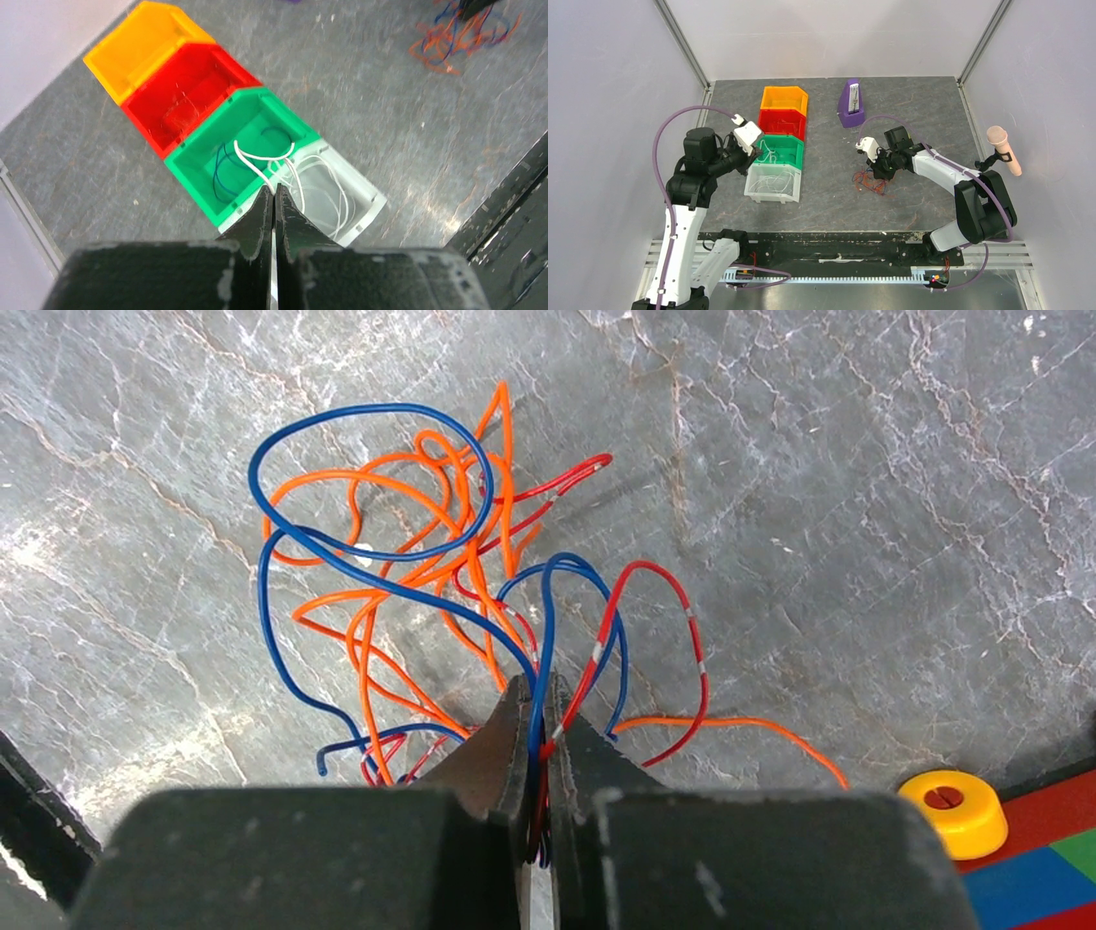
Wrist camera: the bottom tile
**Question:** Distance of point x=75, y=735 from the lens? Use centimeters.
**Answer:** 19.5 centimeters

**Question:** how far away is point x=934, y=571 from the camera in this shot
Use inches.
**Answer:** 6.6 inches

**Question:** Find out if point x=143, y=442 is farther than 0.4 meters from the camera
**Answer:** no

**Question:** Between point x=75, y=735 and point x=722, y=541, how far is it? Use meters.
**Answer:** 0.230 meters

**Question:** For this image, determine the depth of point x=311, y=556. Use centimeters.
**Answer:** 17.3 centimeters

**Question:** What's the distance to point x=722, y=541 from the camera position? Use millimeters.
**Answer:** 167 millimeters

